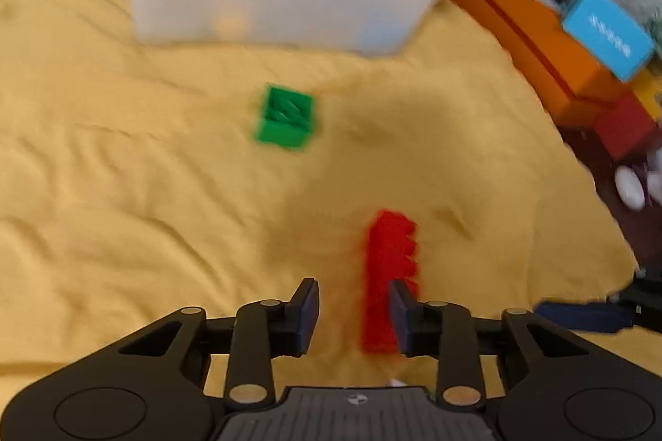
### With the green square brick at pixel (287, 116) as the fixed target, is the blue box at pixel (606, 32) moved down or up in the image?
down

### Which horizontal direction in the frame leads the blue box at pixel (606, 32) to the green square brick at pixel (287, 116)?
left

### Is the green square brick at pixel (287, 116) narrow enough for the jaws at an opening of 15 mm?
no

